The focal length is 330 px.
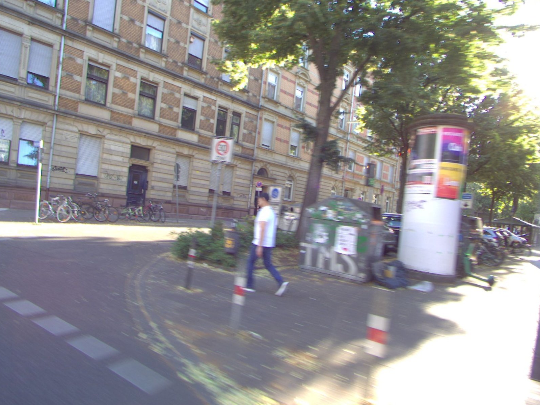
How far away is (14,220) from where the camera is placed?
11.4 m

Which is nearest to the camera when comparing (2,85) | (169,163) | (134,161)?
(2,85)

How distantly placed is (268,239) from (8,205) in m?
15.0

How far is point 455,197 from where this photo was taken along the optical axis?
27.6 feet

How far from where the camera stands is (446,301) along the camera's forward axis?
6.48m

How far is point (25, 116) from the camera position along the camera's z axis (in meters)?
15.2

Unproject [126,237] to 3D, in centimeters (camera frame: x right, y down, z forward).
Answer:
(-466, 110, 1061)

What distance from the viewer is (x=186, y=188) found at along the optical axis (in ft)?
70.8

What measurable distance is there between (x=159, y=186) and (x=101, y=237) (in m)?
10.4

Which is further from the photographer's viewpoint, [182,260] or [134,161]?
[134,161]

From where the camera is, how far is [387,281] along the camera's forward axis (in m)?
7.09

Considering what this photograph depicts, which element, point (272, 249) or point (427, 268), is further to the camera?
point (427, 268)

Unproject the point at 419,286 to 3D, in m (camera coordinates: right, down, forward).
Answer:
(3.28, 1.78, 7.36)

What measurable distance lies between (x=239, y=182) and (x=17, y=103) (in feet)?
44.2

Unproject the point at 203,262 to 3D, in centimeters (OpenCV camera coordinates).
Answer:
(-153, 134, 763)

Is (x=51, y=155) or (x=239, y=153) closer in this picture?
(x=51, y=155)

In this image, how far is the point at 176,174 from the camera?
1780 cm

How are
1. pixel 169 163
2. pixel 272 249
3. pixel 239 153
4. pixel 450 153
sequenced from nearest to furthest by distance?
pixel 272 249
pixel 450 153
pixel 169 163
pixel 239 153

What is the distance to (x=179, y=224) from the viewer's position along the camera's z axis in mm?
17378

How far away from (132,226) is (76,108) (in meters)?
7.30

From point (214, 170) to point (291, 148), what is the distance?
852 cm

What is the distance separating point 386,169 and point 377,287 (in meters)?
34.7

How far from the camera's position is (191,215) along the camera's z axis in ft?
70.4
